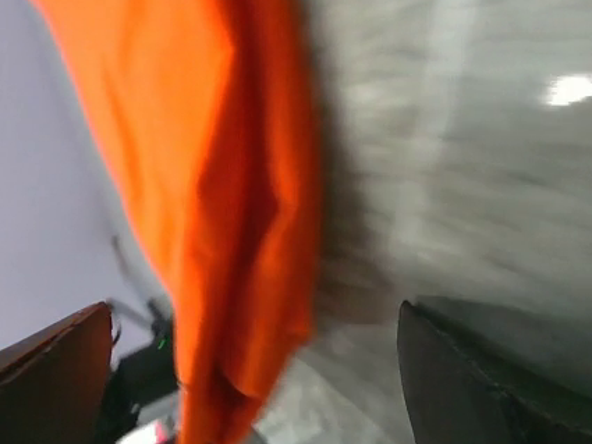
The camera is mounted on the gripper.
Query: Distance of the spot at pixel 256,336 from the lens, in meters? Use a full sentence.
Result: From the viewpoint of this photo, the spot at pixel 256,336 is 0.158 m away.
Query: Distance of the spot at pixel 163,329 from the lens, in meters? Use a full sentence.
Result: From the viewpoint of this photo, the spot at pixel 163,329 is 0.594 m away.
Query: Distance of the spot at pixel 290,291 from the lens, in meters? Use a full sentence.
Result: From the viewpoint of this photo, the spot at pixel 290,291 is 0.155 m away.
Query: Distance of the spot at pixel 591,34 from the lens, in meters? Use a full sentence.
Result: From the viewpoint of this photo, the spot at pixel 591,34 is 0.078 m away.
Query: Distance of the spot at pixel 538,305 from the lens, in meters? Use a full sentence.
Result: From the viewpoint of this photo, the spot at pixel 538,305 is 0.105 m away.
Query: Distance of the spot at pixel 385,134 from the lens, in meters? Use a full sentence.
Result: From the viewpoint of this photo, the spot at pixel 385,134 is 0.127 m away.
